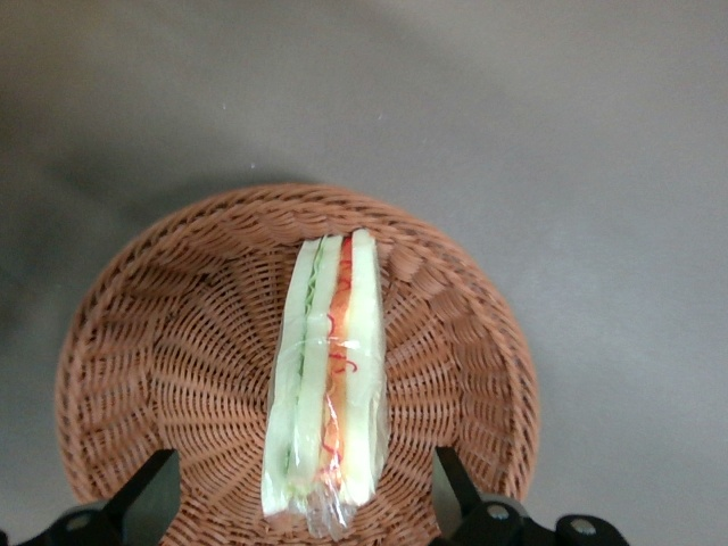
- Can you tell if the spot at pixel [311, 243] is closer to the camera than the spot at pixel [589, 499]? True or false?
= true
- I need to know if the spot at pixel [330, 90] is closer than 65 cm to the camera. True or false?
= true
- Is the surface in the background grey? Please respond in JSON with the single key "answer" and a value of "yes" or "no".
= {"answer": "yes"}
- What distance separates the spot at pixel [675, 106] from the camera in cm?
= 28.8
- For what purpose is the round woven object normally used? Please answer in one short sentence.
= It is normally used for holding or carrying items.
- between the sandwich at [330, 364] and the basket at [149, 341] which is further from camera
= basket
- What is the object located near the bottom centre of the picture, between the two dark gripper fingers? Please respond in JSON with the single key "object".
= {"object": "wrapped sandwich"}
